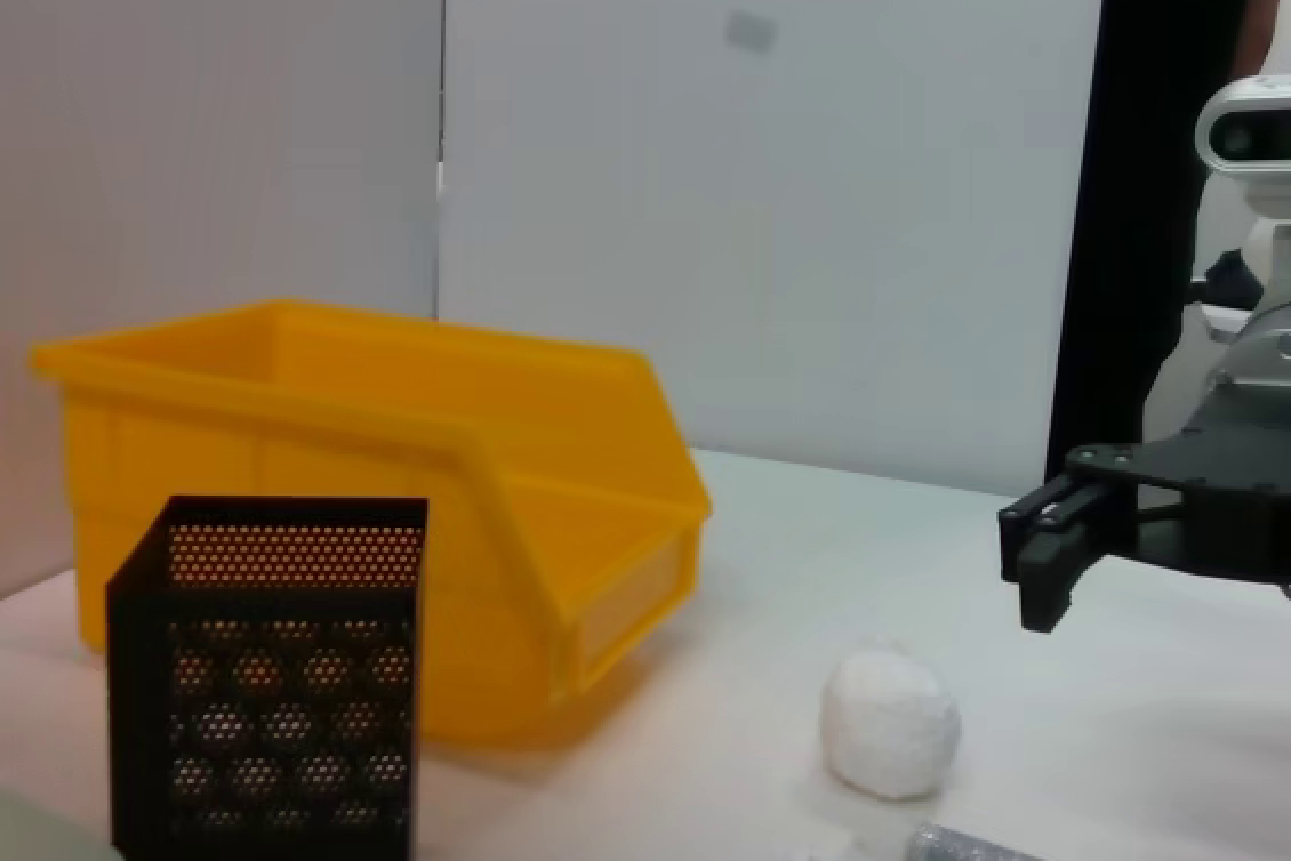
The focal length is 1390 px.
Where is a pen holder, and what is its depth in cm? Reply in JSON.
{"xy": [261, 615], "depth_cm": 33.5}
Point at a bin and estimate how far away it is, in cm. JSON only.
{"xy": [544, 455], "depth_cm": 58.7}
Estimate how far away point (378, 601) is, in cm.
33.9
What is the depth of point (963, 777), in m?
0.498
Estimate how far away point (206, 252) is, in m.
0.684
